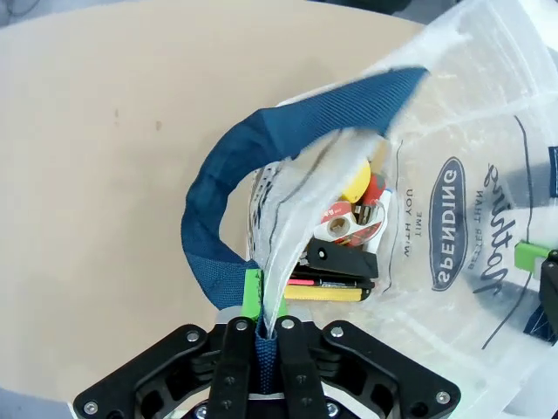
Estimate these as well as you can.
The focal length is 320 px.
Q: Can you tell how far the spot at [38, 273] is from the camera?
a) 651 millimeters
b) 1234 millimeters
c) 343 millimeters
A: c)
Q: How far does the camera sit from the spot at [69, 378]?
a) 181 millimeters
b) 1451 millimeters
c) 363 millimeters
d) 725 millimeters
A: c)
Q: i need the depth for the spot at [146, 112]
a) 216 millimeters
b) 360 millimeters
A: b)
